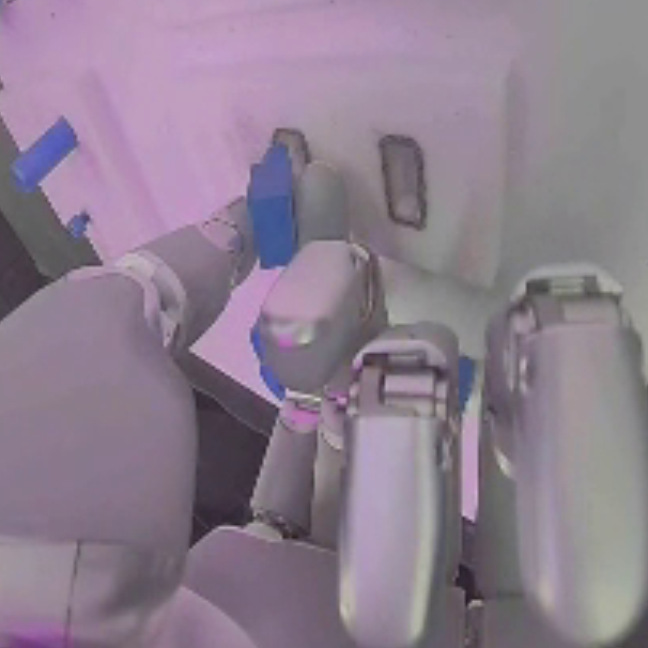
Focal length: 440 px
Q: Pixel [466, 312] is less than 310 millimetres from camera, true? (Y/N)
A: Y.
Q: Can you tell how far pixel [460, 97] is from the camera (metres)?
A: Depth: 0.091 metres.
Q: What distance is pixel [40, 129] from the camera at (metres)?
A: I'd say 0.221 metres.
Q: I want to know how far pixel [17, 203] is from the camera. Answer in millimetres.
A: I'd estimate 464 millimetres.
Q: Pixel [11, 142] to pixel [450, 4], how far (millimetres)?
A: About 420 millimetres apart.
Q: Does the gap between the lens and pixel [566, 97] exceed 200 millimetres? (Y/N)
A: N.
